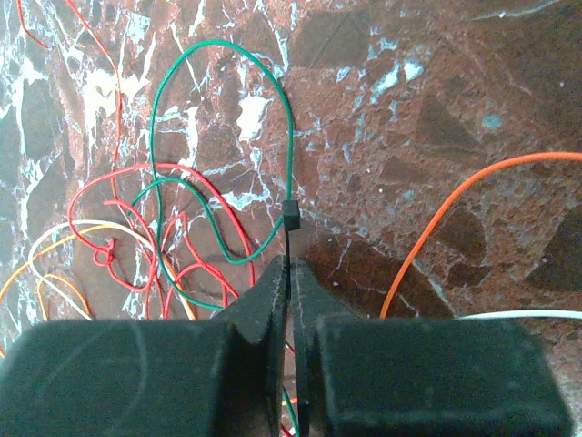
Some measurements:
Which of the two, pixel <118, 290> or pixel <189, 269>, is further from the camera? Answer: pixel <118, 290>
Tell me the distance from the viewpoint to pixel <254, 40>. (in cm) Answer: 14.8
How far is pixel <316, 192> from where the picture was taken? (in cm) Answer: 14.2
Along the viewing direction, how far away is pixel <92, 111>? (in cm) Answer: 22.8
which one is more distant pixel <414, 374> or pixel <380, 66> Answer: pixel <380, 66>
